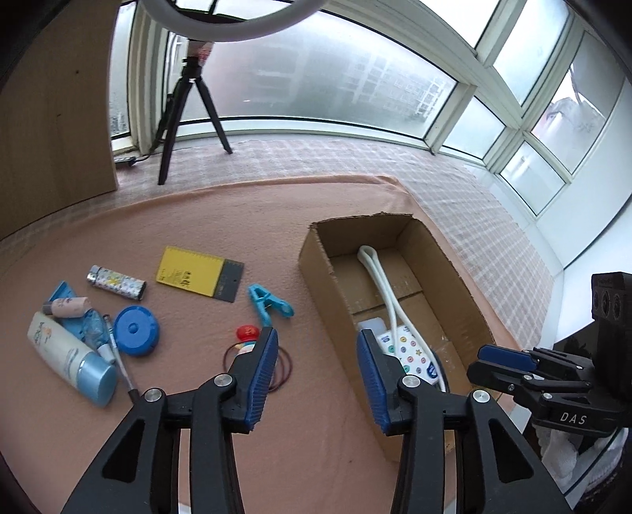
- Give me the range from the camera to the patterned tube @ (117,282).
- 18.8 cm
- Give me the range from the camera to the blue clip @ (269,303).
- 23.4 cm
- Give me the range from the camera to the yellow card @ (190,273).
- 23.2 cm
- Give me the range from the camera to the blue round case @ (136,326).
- 17.3 cm
